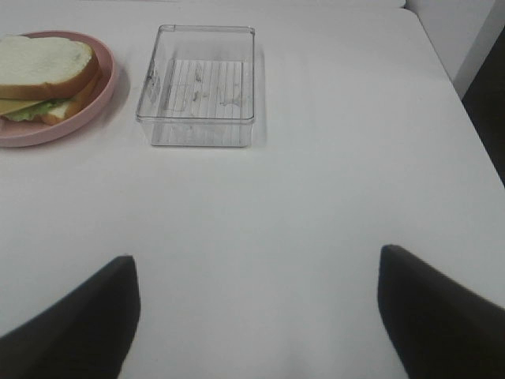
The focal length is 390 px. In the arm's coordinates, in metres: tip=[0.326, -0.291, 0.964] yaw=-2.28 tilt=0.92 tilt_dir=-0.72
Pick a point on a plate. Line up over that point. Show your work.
Plate: pixel (27, 133)
Going straight down, the gripper lands at: (240, 368)
Error right in the image ≈ -0.235 m
Error up in the image ≈ 0.232 m
Image right, in the arm's axes = (cos(yaw), sin(yaw)) = (cos(-2.28), sin(-2.28)) = (-0.651, -0.759)
Image up, in the arm's axes = (-sin(yaw), cos(yaw)) = (0.759, -0.651)
Move = error right × image right + error up × image up = -0.235 × (-0.651, -0.759) + 0.232 × (0.759, -0.651) = (0.329, 0.027) m
Goal = tip + move = (0.326, -0.291) + (0.329, 0.027) = (0.655, -0.264) m
Distance to move = √(0.329² + 0.027²) = 0.330 m
Lined up to begin with (within 0.02 m)? 0.330 ≥ 0.02, so no
